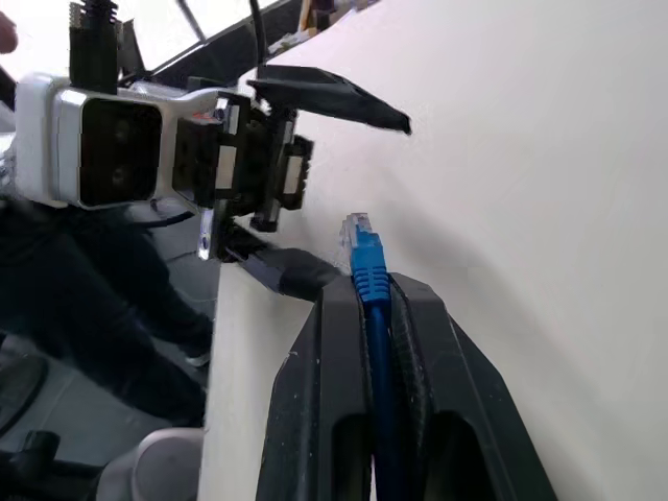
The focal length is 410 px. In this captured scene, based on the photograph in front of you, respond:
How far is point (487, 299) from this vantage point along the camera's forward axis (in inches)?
7.05

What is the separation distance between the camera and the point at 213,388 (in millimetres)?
207

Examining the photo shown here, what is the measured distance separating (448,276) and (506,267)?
0.026m

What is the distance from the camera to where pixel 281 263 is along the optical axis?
0.174 m

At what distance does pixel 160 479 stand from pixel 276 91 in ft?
1.055

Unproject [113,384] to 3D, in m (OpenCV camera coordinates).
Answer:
(-0.459, 0.285, 0.861)

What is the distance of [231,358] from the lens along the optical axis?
21.7cm

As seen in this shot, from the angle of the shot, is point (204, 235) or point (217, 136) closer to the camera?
point (217, 136)

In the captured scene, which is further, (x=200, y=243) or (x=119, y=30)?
(x=200, y=243)

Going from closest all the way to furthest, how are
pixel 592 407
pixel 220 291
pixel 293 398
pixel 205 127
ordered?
1. pixel 293 398
2. pixel 592 407
3. pixel 205 127
4. pixel 220 291

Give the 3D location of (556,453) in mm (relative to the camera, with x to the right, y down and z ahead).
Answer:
(73, 66, 131)

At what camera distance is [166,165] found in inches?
7.02

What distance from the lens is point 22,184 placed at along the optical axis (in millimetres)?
147

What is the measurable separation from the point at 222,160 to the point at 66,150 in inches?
2.24

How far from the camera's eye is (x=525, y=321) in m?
0.165

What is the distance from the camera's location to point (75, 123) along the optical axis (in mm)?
137

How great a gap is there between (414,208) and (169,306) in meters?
0.943

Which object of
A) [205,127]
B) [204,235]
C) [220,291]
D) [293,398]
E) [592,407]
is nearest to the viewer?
[293,398]

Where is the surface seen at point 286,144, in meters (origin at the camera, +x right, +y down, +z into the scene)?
(-0.020, -0.049, 0.189)

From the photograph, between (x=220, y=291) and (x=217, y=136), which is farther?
(x=220, y=291)

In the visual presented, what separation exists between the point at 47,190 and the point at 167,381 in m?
0.904

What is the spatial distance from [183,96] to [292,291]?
0.105m

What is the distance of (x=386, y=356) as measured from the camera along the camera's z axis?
0.077 meters
